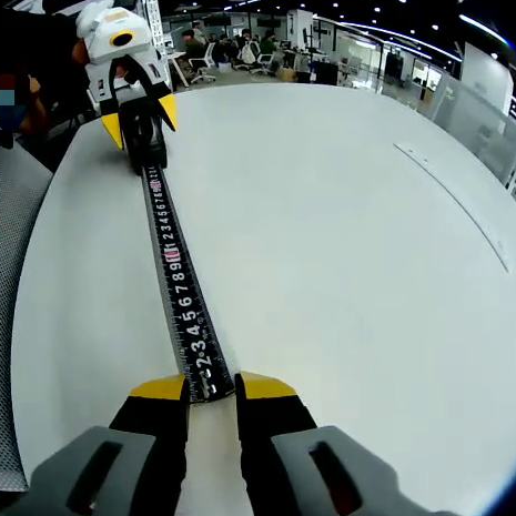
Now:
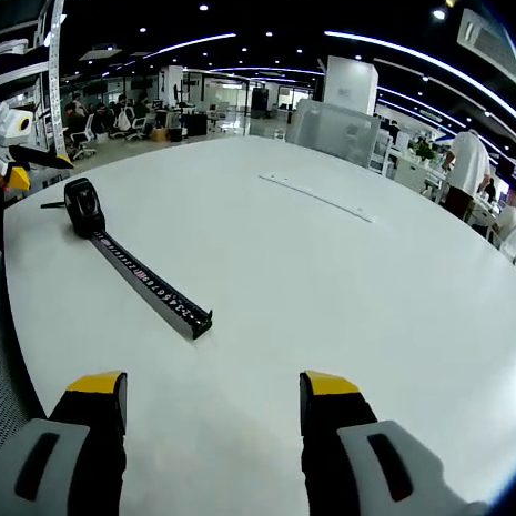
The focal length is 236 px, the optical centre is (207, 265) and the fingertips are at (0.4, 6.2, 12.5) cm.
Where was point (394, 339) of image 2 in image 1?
out of view
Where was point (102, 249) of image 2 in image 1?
[147, 195]
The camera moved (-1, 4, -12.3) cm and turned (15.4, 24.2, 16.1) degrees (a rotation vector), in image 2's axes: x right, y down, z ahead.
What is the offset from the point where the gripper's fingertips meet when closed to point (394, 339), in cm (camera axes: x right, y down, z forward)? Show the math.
In image 1: out of view, so can't triangulate
Depth ~ 19.7 cm
Right of the camera ~ 21.5 cm
Down from the camera ~ 8.5 cm
From the fingertips = (right, down, depth) - fingertips = (21.5, 8.5, 19.7) - (0.4, 6.2, 12.5) = (21.1, 2.3, 7.2) cm
Would the fingertips close on that exact spot? no
